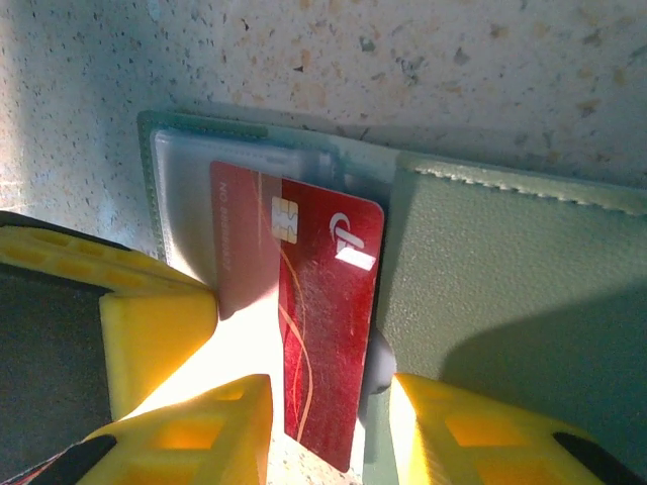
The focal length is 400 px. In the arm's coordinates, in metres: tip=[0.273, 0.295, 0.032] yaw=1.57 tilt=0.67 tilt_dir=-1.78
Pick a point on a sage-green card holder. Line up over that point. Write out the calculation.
Sage-green card holder: pixel (505, 293)
Going straight down, the gripper lands at: (360, 367)
Gap right in the image ≈ 0.031 m
Gap up in the image ≈ 0.029 m
Image right, in the arm's axes = (cos(yaw), sin(yaw)) = (cos(1.57), sin(1.57)) = (0.001, 1.000)
Image up, in the arm's axes = (-sin(yaw), cos(yaw)) = (-1.000, 0.001)
Move = gap right × image right + gap up × image up = 0.031 × (0.001, 1.000) + 0.029 × (-1.000, 0.001) = (-0.029, 0.031) m
Goal = tip + move = (0.273, 0.295) + (-0.029, 0.031) = (0.244, 0.326) m
Length of the move = √((-0.029)² + 0.031²) = 0.042 m
Lined up to begin with (within 0.02 m)? 0.042 ≥ 0.02, so no
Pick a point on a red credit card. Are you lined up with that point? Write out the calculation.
Red credit card: pixel (324, 344)
Going straight down, the gripper lands at: (360, 367)
Gap right in the image ≈ -0.011 m
Gap up in the image ≈ 0.003 m
Image right, in the arm's axes = (cos(yaw), sin(yaw)) = (cos(1.57), sin(1.57)) = (0.001, 1.000)
Image up, in the arm's axes = (-sin(yaw), cos(yaw)) = (-1.000, 0.001)
Move = gap right × image right + gap up × image up = -0.011 × (0.001, 1.000) + 0.003 × (-1.000, 0.001) = (-0.003, -0.011) m
Goal = tip + move = (0.273, 0.295) + (-0.003, -0.011) = (0.270, 0.284) m
Length of the move = √((-0.003)² + (-0.011)²) = 0.011 m
Lined up (within 0.02 m)? 0.011 < 0.02, so yes
